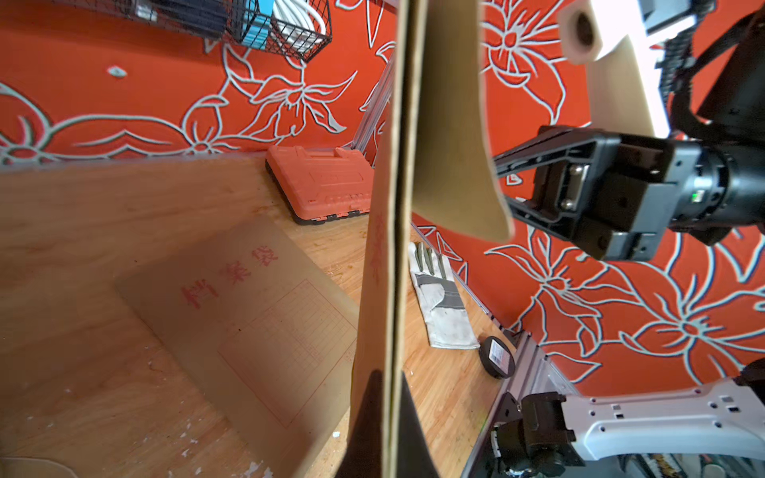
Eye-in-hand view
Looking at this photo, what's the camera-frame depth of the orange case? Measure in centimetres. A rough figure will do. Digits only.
61
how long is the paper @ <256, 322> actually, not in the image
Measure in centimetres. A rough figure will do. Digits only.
33
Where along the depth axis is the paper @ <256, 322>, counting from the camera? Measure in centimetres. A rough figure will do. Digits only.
40
